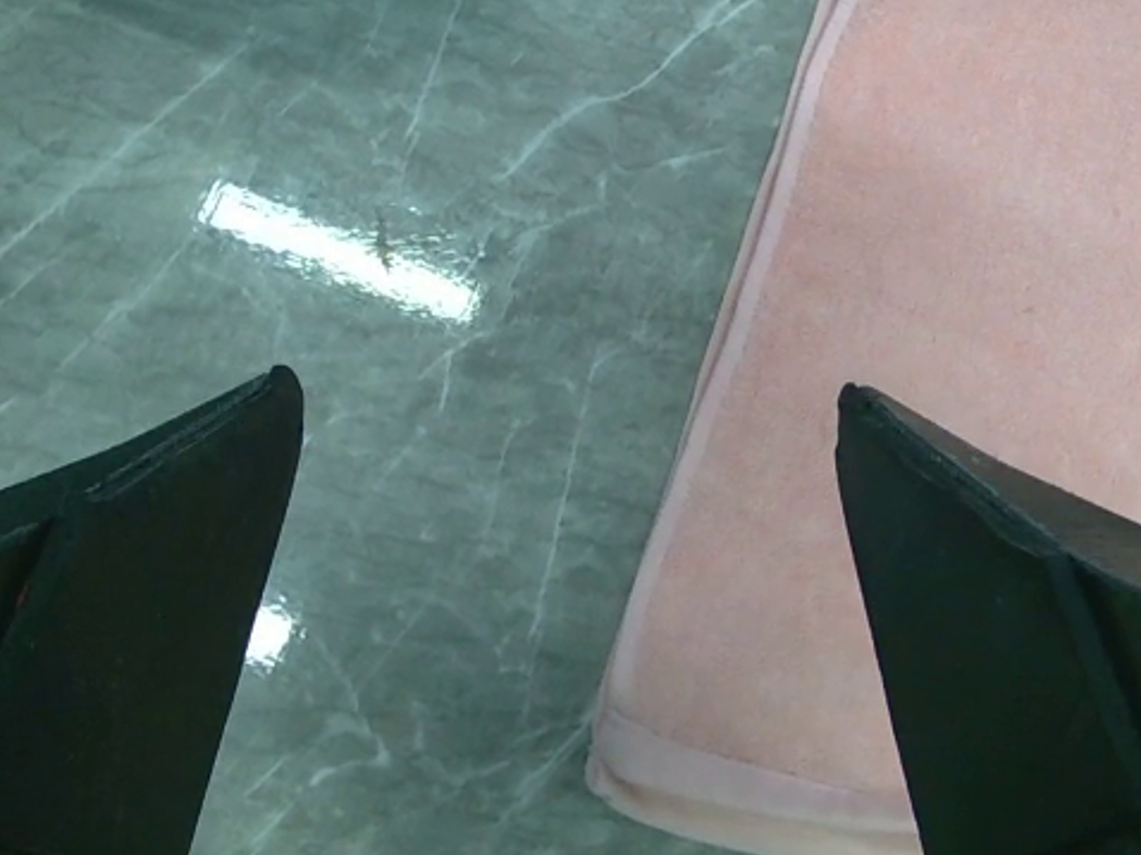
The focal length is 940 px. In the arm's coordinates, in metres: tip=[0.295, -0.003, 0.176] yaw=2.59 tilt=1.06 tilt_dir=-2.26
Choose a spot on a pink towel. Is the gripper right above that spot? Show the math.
Pink towel: pixel (1065, 201)
Spot straight below the gripper: (469, 423)
Offset right in the picture: about 0.229 m
Offset up in the picture: about 0.089 m
Picture right, in the arm's axes = (cos(yaw), sin(yaw)) = (cos(2.59), sin(2.59)) = (-0.852, 0.524)
Picture up, in the arm's axes = (-sin(yaw), cos(yaw)) = (-0.524, -0.852)
Move = offset right * picture right + offset up * picture up = 0.229 * (-0.852, 0.524) + 0.089 * (-0.524, -0.852) = (-0.242, 0.044) m
Goal = tip + move = (0.295, -0.003) + (-0.242, 0.044) = (0.053, 0.041) m
Distance to move = sqrt((-0.242)^2 + 0.044^2) = 0.246 m
Lined up (within 0.02 m)? 0.246 >= 0.02, so no
